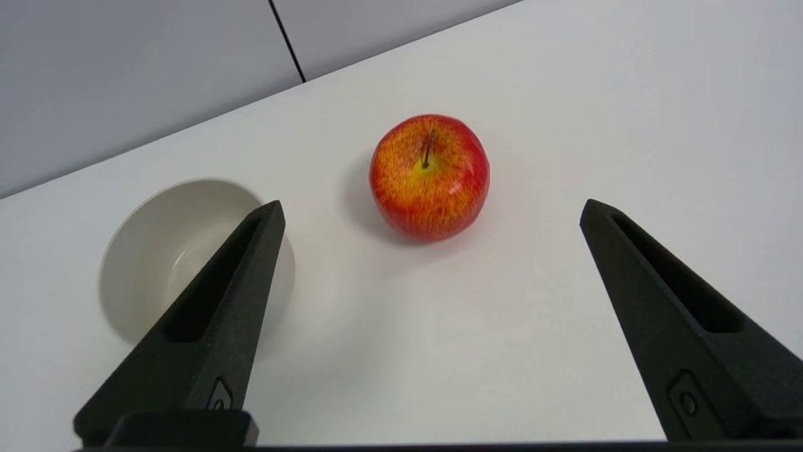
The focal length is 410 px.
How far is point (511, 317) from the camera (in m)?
0.270
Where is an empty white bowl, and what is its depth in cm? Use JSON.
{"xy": [156, 251], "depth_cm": 27.9}
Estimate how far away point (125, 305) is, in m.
0.250
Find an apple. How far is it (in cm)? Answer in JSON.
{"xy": [429, 177], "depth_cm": 24.2}
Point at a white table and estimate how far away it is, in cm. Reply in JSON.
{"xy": [564, 126], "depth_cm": 32.7}
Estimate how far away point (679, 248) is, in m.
0.279
